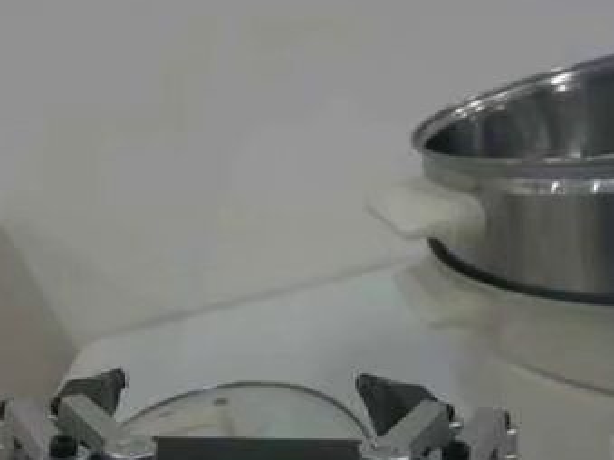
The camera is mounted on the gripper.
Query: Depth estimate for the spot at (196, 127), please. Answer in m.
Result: ~0.715 m
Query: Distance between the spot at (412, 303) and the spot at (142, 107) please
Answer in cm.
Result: ~45.0 cm
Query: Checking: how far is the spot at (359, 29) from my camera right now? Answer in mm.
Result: ~703 mm
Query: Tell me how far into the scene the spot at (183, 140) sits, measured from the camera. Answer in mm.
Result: ~717 mm
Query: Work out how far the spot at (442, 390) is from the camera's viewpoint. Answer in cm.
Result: ~52.3 cm
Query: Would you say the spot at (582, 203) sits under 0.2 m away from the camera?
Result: nope
